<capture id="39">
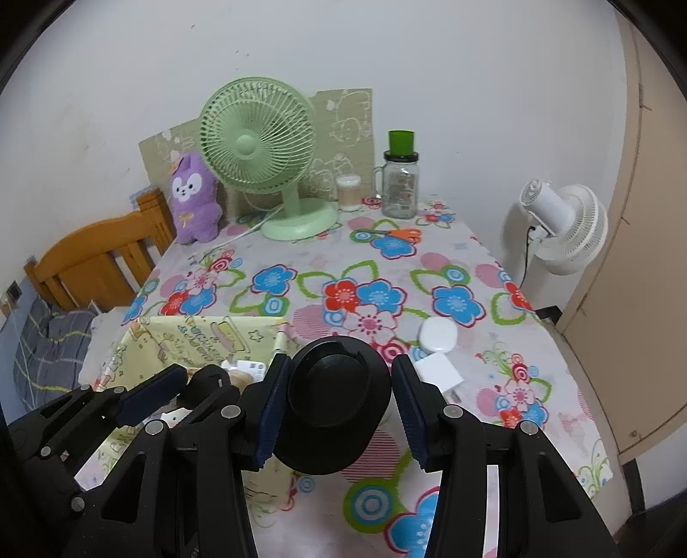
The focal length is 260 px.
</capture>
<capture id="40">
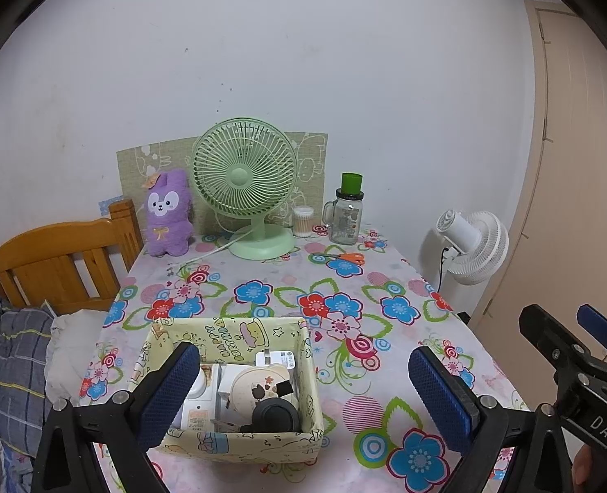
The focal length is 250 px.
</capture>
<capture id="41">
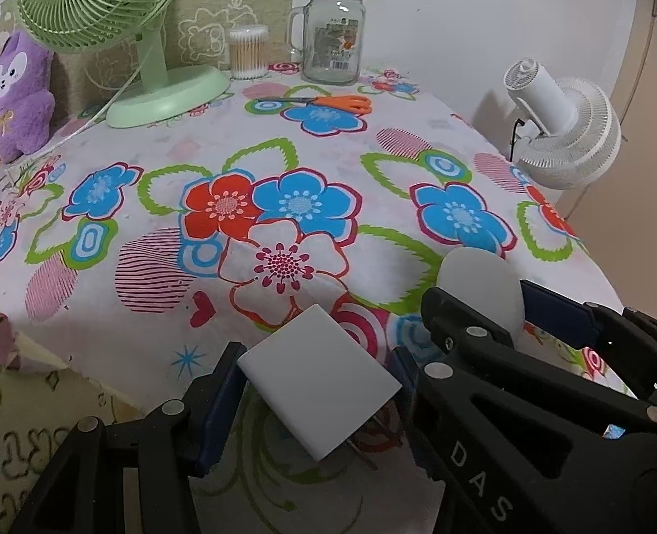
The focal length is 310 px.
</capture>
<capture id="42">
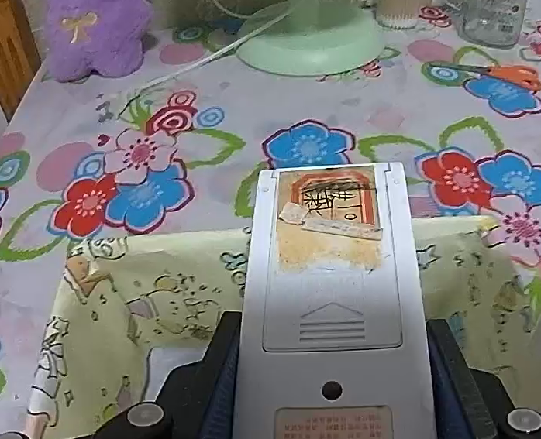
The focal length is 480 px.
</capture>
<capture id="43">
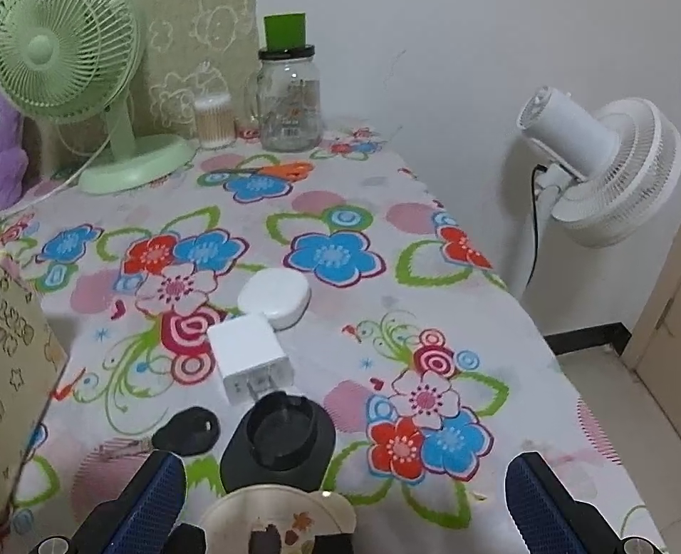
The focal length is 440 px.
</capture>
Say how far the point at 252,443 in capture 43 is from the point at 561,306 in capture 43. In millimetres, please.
1093
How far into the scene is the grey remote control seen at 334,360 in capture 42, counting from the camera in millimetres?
101
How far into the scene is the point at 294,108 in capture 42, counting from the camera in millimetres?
434
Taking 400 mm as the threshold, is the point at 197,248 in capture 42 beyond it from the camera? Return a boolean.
false
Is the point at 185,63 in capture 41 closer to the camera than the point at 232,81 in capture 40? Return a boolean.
true
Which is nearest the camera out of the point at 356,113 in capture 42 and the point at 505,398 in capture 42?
point at 505,398 in capture 42
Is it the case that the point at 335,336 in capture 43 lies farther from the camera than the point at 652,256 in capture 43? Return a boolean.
false
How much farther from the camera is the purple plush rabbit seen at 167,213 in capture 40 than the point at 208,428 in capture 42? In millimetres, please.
472
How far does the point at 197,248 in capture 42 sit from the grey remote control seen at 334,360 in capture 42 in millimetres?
117
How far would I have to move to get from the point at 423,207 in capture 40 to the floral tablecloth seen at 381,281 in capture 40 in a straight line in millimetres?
478
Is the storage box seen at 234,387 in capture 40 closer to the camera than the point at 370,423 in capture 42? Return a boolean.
false
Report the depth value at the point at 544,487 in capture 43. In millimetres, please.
84
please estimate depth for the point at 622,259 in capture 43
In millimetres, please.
1015
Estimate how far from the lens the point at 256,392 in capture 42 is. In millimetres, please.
100
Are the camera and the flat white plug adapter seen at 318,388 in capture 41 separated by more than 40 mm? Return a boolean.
true
